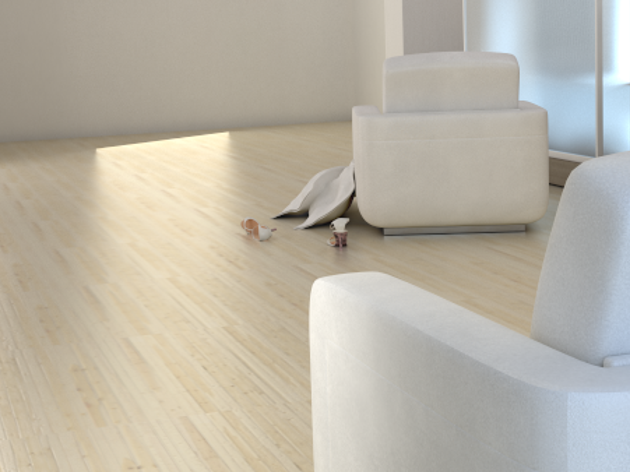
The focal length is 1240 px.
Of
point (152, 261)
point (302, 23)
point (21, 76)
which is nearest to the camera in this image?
point (152, 261)

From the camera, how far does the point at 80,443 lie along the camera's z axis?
313cm

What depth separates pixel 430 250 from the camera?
551 cm

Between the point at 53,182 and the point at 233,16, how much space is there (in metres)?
4.11

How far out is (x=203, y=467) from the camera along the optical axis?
294 cm

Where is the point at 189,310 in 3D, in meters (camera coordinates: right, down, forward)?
(-0.46, 0.27, 4.52)

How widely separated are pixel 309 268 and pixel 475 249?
31.6 inches

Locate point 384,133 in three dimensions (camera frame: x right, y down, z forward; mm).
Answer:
(322, -476, 5721)

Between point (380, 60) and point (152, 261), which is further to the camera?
point (380, 60)

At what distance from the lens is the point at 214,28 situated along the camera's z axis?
1187 centimetres

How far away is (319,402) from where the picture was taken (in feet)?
7.72

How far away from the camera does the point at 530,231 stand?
5917mm

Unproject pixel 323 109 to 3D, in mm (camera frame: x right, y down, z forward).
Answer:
(83, -1268, 12365)

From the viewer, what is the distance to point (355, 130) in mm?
5909

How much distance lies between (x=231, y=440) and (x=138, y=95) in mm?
8929

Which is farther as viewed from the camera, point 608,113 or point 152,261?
point 608,113

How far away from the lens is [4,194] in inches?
306

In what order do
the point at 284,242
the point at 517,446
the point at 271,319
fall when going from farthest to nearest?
the point at 284,242
the point at 271,319
the point at 517,446

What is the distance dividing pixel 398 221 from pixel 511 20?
2451 mm

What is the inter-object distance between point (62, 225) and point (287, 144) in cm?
402

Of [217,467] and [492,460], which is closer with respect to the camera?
[492,460]

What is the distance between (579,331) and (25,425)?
6.44ft

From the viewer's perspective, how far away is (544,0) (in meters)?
7.33
